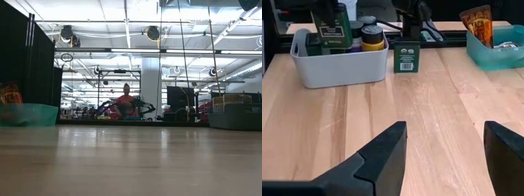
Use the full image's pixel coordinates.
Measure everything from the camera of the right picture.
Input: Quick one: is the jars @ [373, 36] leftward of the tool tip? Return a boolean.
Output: true
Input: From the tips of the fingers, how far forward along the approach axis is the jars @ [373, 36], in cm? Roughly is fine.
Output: 41
